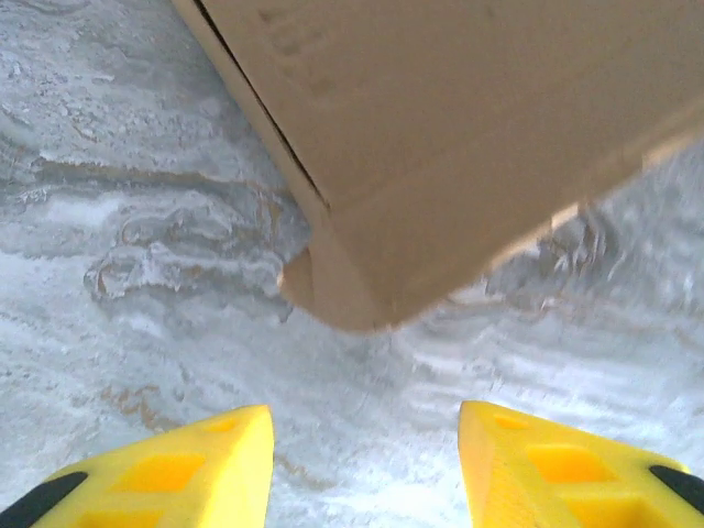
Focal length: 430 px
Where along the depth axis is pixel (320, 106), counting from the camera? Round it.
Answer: 16 centimeters
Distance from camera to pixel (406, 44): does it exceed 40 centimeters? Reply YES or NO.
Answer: NO
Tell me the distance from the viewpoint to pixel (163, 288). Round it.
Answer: 22 centimeters
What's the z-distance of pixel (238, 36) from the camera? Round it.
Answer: 16 centimeters
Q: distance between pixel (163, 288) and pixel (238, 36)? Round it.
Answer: 12 centimeters
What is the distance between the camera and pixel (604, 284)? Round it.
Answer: 24 centimeters
